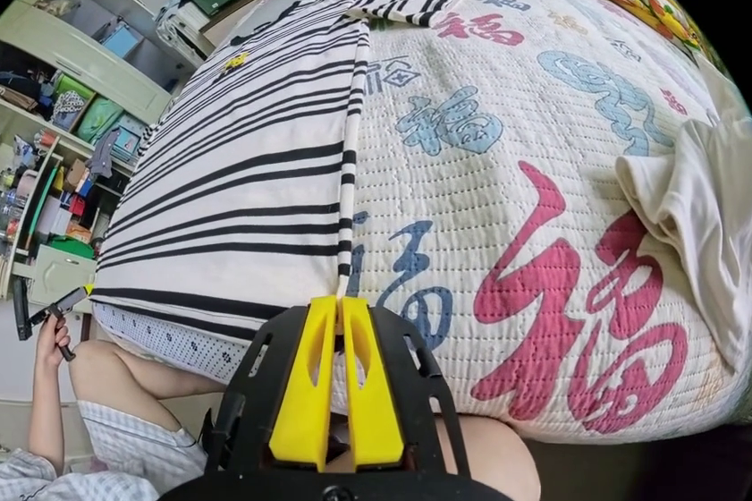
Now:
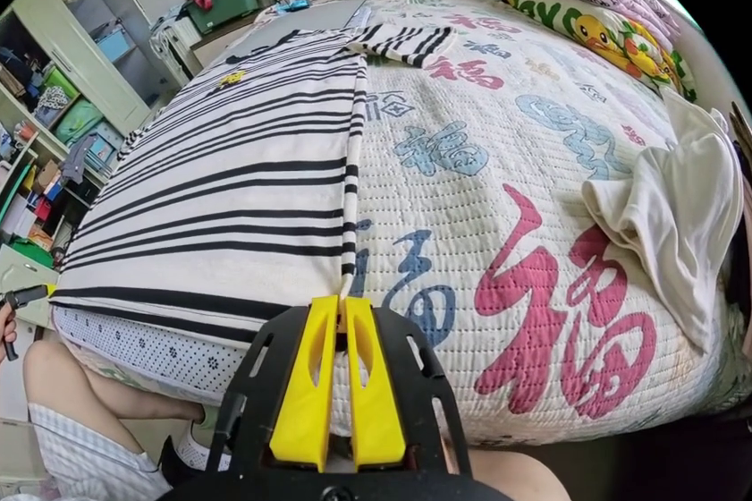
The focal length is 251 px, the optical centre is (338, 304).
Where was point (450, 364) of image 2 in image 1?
[445, 370]
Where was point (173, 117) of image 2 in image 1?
[183, 109]
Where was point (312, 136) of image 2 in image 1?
[310, 119]
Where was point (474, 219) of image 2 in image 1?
[481, 207]
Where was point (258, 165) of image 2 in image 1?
[258, 158]
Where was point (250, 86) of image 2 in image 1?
[252, 68]
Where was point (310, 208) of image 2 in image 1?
[307, 203]
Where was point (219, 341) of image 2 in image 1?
[229, 338]
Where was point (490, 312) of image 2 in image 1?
[491, 320]
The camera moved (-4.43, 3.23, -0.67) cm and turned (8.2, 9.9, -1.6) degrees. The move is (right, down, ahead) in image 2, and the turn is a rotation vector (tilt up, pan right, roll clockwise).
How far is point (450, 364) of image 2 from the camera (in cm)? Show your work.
Match in image 1: (445, 370)
Lens distortion: too large to triangulate
Estimated depth ≈ 19.8 cm
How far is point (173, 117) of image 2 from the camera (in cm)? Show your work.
Match in image 1: (183, 109)
Lens distortion: too large to triangulate
Estimated depth ≈ 49.3 cm
